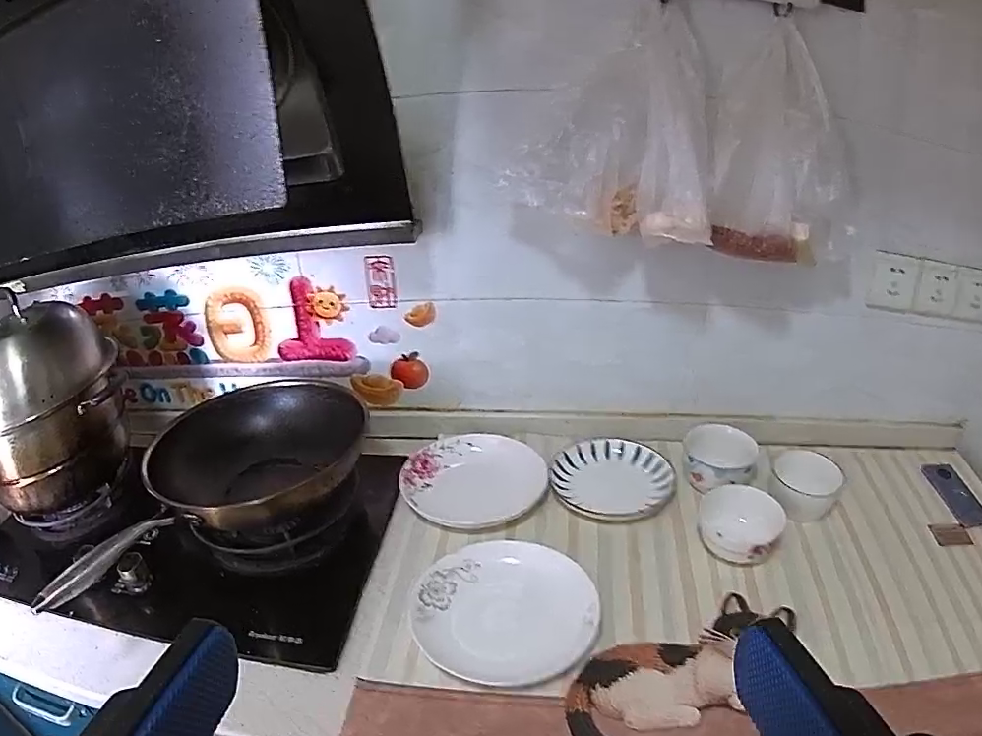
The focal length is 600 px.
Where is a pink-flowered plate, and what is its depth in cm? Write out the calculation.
Pixel: (474, 479)
Edge pixels: (398, 483), (547, 483)
Size in the image = 547 - 398 = 149 px
Real size ≈ 19.9 cm
Depth = focal length · real size / size in the image = 600 · 19.9 / 149 = 80.1 cm
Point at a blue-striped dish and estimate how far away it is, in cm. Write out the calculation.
Pixel: (614, 476)
Edge pixels: (550, 480), (675, 480)
Size in the image = 675 - 550 = 125 px
Real size ≈ 17.1 cm
Depth = focal length · real size / size in the image = 600 · 17.1 / 125 = 82.1 cm
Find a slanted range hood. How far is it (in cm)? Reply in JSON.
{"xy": [126, 72], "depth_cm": 43.9}
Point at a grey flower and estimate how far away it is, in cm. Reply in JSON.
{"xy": [505, 613], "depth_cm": 63.0}
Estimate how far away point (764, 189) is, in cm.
58.9
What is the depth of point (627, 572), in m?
0.67
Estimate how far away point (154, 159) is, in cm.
50.6
